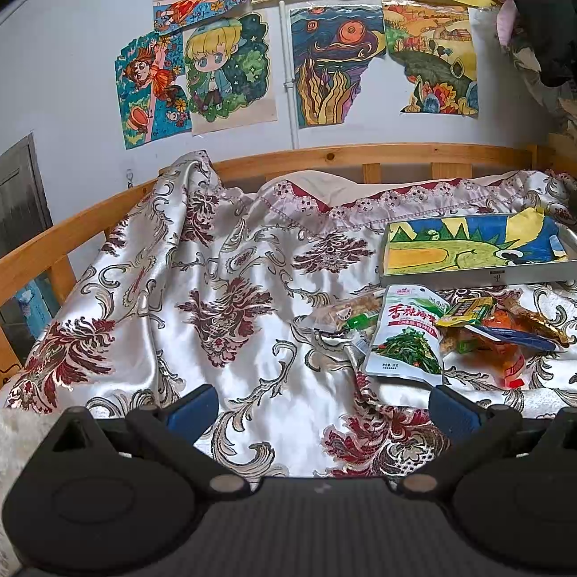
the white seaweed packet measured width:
7.9cm
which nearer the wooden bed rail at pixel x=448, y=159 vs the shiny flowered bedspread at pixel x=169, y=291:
the shiny flowered bedspread
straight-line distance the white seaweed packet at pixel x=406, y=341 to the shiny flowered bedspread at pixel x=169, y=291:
34.4cm
